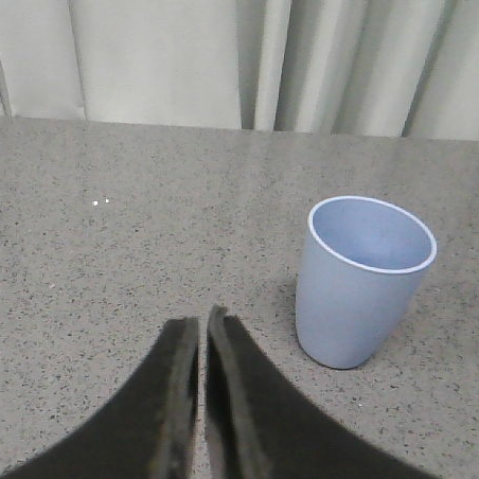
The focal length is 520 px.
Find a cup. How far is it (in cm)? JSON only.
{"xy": [369, 251], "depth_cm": 37.2}
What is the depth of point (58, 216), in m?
0.482
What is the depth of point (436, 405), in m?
0.353
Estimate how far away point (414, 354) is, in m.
0.386
